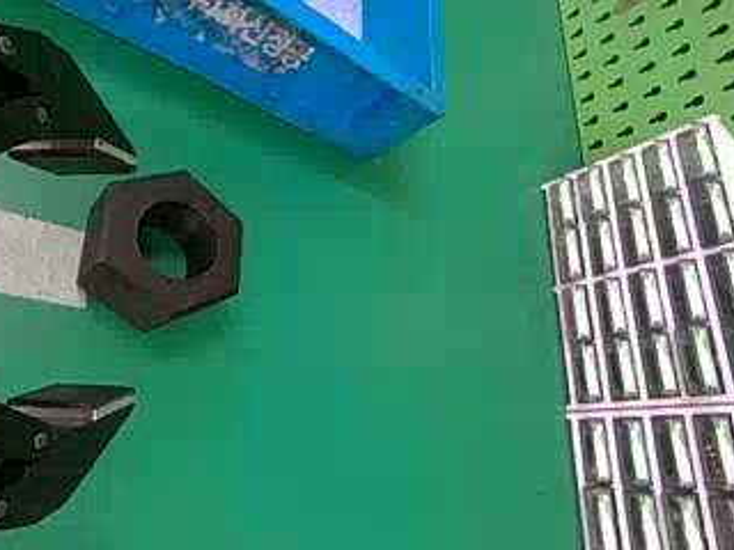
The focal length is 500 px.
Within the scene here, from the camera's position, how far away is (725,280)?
54.5 cm

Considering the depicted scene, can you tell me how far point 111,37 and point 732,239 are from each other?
0.626 m

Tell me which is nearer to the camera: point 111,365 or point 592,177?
point 111,365

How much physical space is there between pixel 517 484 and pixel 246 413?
0.335m

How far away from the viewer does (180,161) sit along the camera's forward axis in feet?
1.185

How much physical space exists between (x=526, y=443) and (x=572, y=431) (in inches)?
3.94

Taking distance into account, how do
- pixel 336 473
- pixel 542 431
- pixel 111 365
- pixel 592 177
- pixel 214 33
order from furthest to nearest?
pixel 592 177 > pixel 542 431 > pixel 336 473 > pixel 214 33 > pixel 111 365

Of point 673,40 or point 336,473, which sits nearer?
point 336,473

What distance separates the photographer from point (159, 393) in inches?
12.17

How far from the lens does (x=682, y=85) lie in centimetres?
78.2

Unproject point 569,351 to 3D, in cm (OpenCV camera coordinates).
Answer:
(26.3, 10.0, 65.4)

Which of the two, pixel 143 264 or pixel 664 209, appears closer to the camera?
pixel 143 264

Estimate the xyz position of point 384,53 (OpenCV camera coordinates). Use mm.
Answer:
(17, -220, 494)

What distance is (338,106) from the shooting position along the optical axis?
0.423m

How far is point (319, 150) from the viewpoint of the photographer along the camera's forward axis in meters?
0.462

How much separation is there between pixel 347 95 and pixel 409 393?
269 mm

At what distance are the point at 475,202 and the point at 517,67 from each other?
1.046 feet

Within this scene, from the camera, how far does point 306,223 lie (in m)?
0.428

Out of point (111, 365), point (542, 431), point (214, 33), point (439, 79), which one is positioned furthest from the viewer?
point (542, 431)

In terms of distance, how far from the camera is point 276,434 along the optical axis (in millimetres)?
358

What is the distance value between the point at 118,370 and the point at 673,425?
554 millimetres

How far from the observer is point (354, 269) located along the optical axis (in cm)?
45.2

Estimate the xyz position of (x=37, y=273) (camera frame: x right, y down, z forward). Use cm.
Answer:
(-19.1, -0.1, 27.7)
